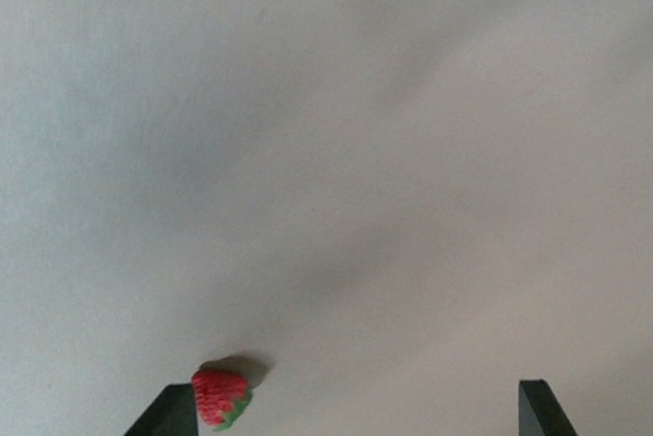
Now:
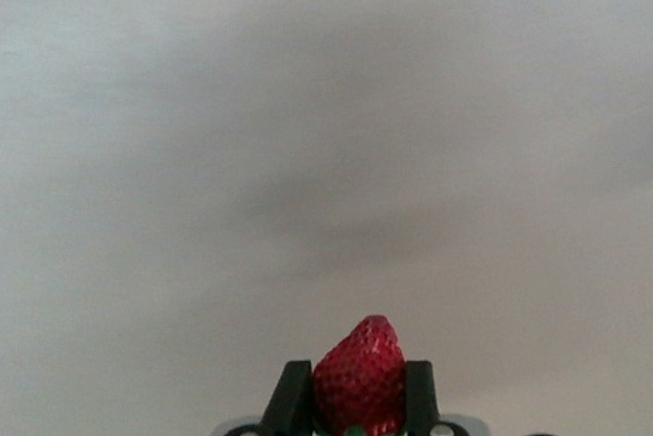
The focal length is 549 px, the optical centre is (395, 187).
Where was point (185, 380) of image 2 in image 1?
[513, 326]
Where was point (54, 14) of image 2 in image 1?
out of view
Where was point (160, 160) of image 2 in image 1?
[456, 85]
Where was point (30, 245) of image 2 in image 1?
[318, 248]
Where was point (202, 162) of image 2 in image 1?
[507, 65]
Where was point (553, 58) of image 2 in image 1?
out of view
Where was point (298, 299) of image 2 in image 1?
[634, 185]
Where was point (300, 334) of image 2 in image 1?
[638, 225]
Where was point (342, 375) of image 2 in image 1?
moved
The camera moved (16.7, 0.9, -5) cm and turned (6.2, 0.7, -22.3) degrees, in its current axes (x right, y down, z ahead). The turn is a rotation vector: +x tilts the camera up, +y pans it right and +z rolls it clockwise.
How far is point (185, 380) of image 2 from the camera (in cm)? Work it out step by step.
In image 1: (513, 326)
Lens distortion: small
With the camera's turn undone = (513, 326) rotated by (-6.2, -0.7, 22.3) degrees = (435, 424)
Parallax in x = 435 − 185 = 250 px
Pixels from centre = 435 − 395 = 40 px
Depth = (focal length × move right − pixels from centre × move ahead) ÷ parallax = (549 × 16.7 − 40 × (-5)) ÷ 250 = (9168.3 − (-200)) ÷ 250 = 9368.3 ÷ 250 = 37.5 cm
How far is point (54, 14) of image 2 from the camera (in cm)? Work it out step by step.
In image 1: out of view, so can't triangulate
Depth ≈ 27.7 cm
